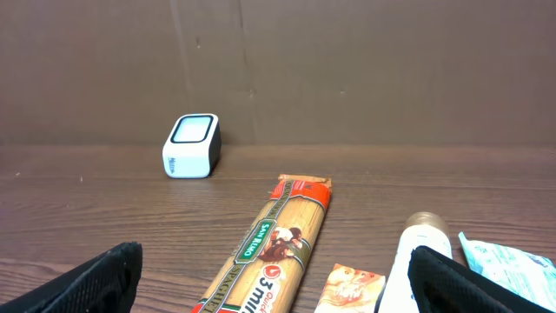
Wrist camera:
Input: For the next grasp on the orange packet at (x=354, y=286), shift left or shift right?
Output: Looks like right.
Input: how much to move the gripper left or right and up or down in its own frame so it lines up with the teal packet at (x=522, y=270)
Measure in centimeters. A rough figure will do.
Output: In the gripper's frame, pointing the fingers straight at the teal packet at (x=522, y=270) calls for a shift of 24 cm to the right and 14 cm down.
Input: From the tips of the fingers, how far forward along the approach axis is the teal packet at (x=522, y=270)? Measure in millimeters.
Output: The teal packet at (x=522, y=270) is 128 mm ahead.
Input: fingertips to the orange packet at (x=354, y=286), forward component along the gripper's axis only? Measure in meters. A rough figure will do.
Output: 0.12 m.
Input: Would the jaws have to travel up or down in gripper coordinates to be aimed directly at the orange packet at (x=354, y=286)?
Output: For pointing at the orange packet at (x=354, y=286), the required vertical shift in the gripper's frame is down.
